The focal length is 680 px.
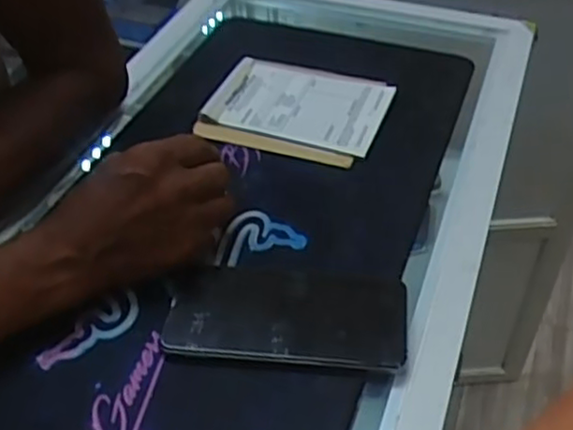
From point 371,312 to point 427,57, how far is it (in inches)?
15.00

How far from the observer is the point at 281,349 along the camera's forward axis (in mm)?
472

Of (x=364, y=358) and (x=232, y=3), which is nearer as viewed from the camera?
(x=364, y=358)

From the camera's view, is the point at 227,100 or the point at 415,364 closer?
the point at 415,364

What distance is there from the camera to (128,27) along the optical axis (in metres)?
1.92

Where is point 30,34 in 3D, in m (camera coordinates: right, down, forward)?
(-0.224, -0.158, 0.607)

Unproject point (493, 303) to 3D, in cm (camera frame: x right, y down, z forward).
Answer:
(44.1, 18.7, 142.5)

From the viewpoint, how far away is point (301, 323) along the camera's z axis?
0.48 metres

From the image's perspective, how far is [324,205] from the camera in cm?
58.3

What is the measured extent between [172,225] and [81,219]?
0.06 meters

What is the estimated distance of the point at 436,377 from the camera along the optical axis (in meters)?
0.46

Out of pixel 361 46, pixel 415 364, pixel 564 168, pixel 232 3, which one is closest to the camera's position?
pixel 415 364

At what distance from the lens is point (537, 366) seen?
169.2cm

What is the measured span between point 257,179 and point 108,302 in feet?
0.58

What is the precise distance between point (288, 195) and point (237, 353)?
0.569 feet

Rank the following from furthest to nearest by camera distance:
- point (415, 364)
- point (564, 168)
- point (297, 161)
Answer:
point (564, 168), point (297, 161), point (415, 364)

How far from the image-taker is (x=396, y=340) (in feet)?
1.55

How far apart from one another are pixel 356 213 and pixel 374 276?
0.08 meters

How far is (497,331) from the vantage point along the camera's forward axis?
149.6cm

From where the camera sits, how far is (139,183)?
1.576 ft

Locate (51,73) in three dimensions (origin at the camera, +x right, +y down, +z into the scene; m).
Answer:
(-0.215, -0.130, 0.637)

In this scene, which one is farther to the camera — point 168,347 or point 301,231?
point 301,231

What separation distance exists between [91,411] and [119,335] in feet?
0.19
